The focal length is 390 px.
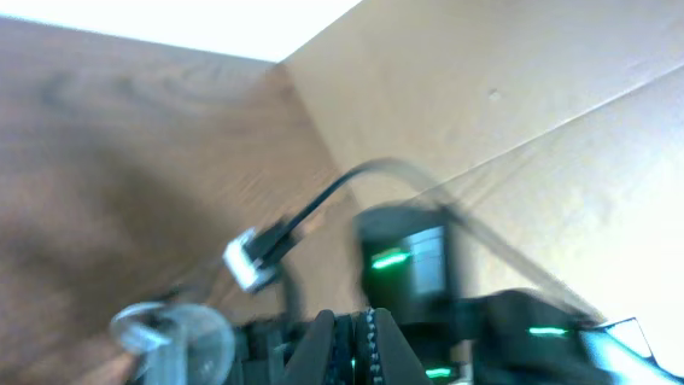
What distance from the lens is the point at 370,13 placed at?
0.805m

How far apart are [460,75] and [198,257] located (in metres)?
0.598

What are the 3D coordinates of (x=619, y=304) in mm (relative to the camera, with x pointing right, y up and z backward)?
(561, -227, -765)

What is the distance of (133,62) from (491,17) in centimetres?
61.7

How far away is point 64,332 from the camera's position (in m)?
0.307

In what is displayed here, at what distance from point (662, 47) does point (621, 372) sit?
680 millimetres

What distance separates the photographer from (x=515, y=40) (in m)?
0.726

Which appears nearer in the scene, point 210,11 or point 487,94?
point 210,11

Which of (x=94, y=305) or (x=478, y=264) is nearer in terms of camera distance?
(x=94, y=305)

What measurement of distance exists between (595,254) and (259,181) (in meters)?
0.665

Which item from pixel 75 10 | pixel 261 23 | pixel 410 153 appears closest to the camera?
pixel 75 10

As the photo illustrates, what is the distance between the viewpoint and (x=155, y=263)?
401 mm

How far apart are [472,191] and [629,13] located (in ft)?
1.357

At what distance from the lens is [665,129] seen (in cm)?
67.6

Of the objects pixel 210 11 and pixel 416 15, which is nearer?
pixel 210 11

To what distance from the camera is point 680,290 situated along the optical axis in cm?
72.0

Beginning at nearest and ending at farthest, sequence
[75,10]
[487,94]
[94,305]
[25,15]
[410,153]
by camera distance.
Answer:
[94,305] < [25,15] < [75,10] < [487,94] < [410,153]

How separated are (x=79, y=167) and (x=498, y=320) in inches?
15.29

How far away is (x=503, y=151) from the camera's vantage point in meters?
0.779

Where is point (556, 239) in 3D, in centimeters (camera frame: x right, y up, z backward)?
(43.7, -9.6, -78.0)

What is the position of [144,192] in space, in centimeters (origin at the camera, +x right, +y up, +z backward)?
(-21.3, 0.0, -42.9)

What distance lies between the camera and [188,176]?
497 millimetres

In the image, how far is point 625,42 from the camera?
2.193 ft
